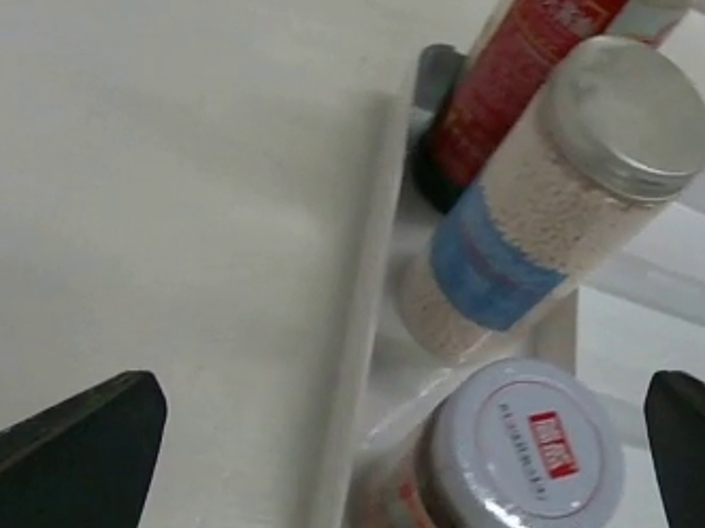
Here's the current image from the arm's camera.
viewer distance to the spot at <271, 348> (m):
0.348
distance camera to the shaker at <563, 192> (m):
0.268
more distant of the spot at <20, 303> / the spot at <503, 477>:
spot at <20, 303>
farther object (the white-lidded jar at <497, 469> | the spot at <412, 52>):
spot at <412, 52>
